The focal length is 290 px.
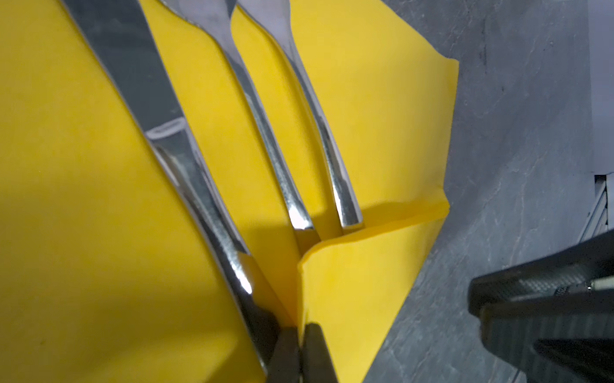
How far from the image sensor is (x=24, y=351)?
64 millimetres

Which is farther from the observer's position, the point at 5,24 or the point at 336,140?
the point at 336,140

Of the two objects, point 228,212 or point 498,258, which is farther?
point 498,258

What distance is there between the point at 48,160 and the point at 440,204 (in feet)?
0.564

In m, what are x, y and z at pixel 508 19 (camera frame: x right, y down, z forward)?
(0.156, -0.126, 0.229)

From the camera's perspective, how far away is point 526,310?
0.104 metres

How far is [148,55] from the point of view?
7.3cm

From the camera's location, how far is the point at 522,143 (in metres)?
0.256

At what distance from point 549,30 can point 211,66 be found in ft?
1.182

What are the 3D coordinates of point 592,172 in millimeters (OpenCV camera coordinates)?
(408, -27, 439)

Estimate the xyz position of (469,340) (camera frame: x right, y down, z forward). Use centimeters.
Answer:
(10.8, 9.2, 20.6)

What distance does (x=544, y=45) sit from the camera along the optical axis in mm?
284

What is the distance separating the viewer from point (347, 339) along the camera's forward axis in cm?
11.8

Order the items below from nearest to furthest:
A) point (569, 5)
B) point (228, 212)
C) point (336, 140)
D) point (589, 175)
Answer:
point (228, 212)
point (336, 140)
point (569, 5)
point (589, 175)

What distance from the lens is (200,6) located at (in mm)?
80

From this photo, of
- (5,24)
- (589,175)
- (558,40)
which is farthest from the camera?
(589,175)

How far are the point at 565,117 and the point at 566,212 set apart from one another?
0.102 metres

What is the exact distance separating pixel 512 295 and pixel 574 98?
0.374 m

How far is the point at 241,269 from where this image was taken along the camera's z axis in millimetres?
93

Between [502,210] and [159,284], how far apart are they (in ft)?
0.803

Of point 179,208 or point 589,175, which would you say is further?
point 589,175

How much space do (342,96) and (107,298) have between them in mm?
101

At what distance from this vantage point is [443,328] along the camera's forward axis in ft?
0.599
